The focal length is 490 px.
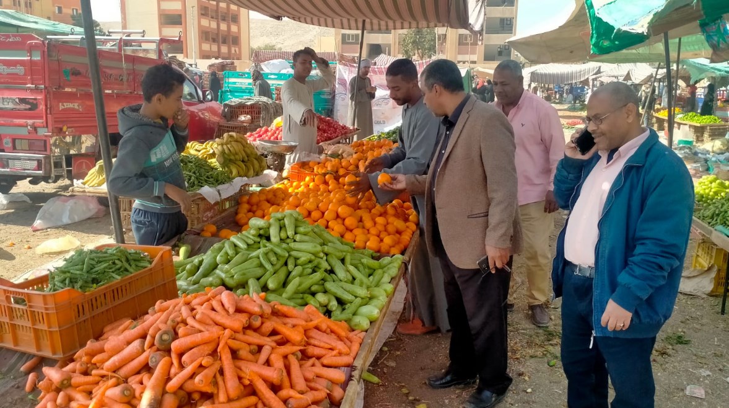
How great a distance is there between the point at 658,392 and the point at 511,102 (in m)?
2.63

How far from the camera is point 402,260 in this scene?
148 inches

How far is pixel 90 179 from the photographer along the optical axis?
7.17 meters

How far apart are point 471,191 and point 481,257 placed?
40 cm

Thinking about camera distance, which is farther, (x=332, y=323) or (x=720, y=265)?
(x=720, y=265)

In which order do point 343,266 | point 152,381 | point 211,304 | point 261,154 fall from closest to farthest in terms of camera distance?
point 152,381 < point 211,304 < point 343,266 < point 261,154

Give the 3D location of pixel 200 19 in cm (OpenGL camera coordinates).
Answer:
(-1773, 1998, -5347)

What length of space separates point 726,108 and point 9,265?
2776 centimetres

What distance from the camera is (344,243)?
3943mm

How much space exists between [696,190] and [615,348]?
518 centimetres

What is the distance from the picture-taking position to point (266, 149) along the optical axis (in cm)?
688

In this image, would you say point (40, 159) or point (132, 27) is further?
point (132, 27)

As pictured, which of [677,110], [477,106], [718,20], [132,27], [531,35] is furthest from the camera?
[132,27]

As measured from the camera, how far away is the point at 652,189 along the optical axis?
2.18 meters

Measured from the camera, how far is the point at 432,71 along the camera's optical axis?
2.98 meters

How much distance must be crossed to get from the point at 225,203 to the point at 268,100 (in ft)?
28.3

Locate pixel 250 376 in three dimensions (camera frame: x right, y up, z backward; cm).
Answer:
(-49, -74, -213)

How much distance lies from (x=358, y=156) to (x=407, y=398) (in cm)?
266

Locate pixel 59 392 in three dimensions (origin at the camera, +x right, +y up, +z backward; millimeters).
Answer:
(-1368, -842, -2209)

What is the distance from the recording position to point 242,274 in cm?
299

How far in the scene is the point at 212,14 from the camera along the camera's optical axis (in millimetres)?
55750

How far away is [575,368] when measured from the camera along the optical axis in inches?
113

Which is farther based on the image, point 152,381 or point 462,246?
point 462,246
